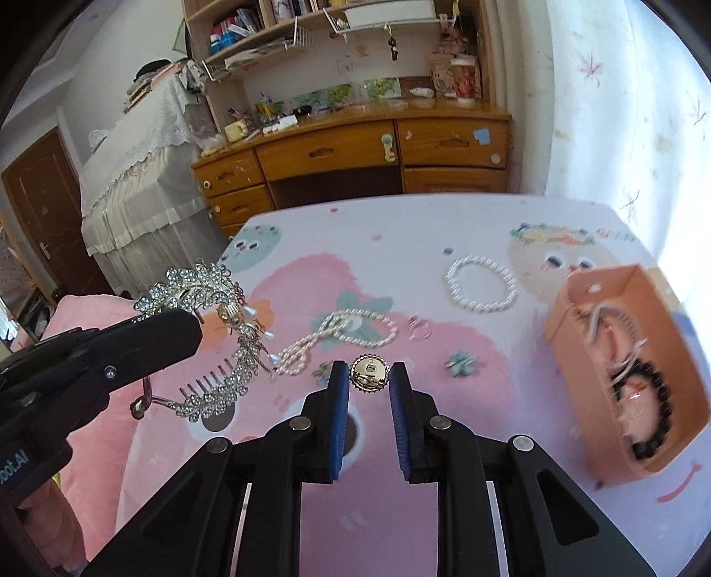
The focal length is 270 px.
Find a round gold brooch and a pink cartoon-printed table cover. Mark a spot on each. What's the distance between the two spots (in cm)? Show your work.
Round gold brooch: pixel (369, 373), depth ≈ 12.0 cm
Pink cartoon-printed table cover: pixel (467, 221), depth ≈ 32.6 cm
Gap across the image ≈ 18.9 cm
Depth gap = 32.6 − 12.0 = 20.6 cm
Distance = √(gap across the image² + depth gap²) = √(18.9² + 20.6²) = 28.0 cm
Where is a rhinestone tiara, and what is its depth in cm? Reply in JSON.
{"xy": [245, 358], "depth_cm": 11.5}
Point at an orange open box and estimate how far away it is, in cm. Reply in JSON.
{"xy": [591, 284], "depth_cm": 18.2}
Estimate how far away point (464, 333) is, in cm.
21.9
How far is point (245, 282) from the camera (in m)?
0.319
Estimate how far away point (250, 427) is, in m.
0.192
